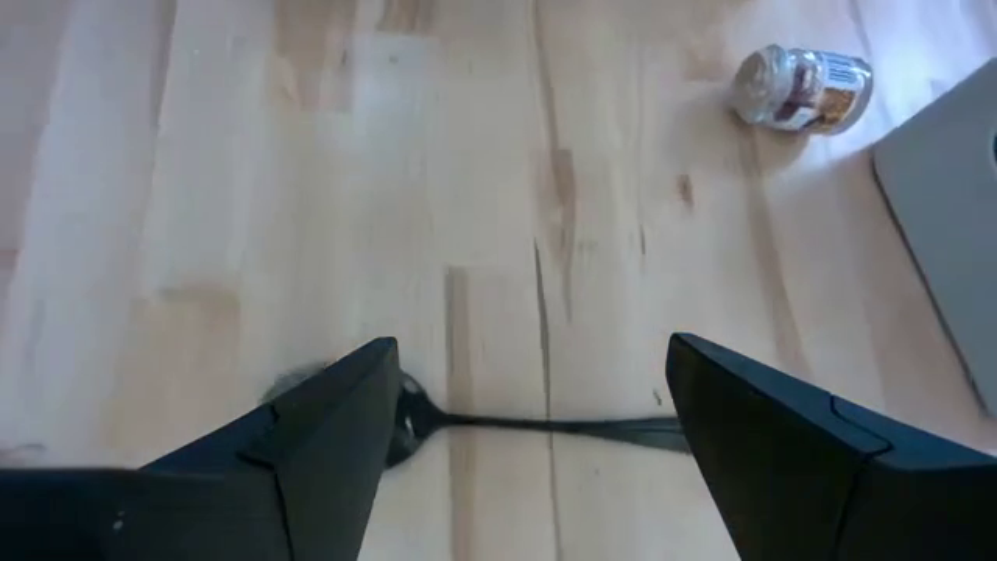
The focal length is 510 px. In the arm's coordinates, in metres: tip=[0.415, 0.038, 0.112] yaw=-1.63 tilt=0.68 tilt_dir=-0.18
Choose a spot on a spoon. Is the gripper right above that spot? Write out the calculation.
Spoon: pixel (421, 418)
Where the gripper would land: (492, 403)
Gap right in the image: about -0.030 m
Gap up in the image: about -0.007 m
Image right, in the arm's axes = (cos(yaw), sin(yaw)) = (cos(-1.63), sin(-1.63)) = (-0.059, -0.998)
Image up, in the arm's axes = (-sin(yaw), cos(yaw)) = (0.998, -0.059)
Move = gap right * image right + gap up * image up = -0.030 * (-0.059, -0.998) + (-0.007) * (0.998, -0.059) = (-0.005, 0.030) m
New position = tip + move = (0.415, 0.038) + (-0.005, 0.030) = (0.410, 0.068) m
Distance to move = sqrt((-0.005)^2 + 0.030^2) = 0.030 m
Lined up (within 0.02 m)? 0.030 >= 0.02, so no
